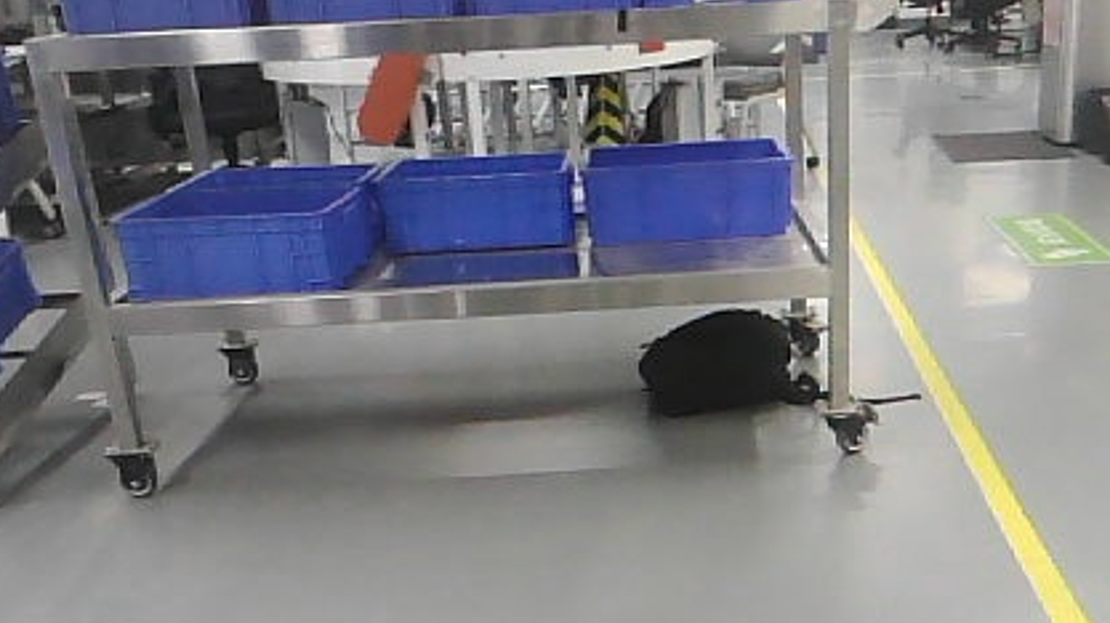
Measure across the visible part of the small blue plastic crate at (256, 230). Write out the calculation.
True size ≈ 51.1 cm
Endpoints: (121, 238), (379, 224)
Apparent size = √((379 - 121)² + (238 - 224)²) = 258 px
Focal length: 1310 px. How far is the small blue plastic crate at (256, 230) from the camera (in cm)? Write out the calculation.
Distance from the camera = focal length × true size / apparent size = 1310 × 51.1 / 258 = 259.5 cm
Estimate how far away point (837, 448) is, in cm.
265.4
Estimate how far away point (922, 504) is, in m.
2.391
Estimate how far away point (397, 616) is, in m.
2.099
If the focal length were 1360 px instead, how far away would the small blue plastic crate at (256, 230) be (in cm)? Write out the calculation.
Distance from the camera = focal length × true size / apparent size = 1360 × 51.1 / 258 = 269.4 cm
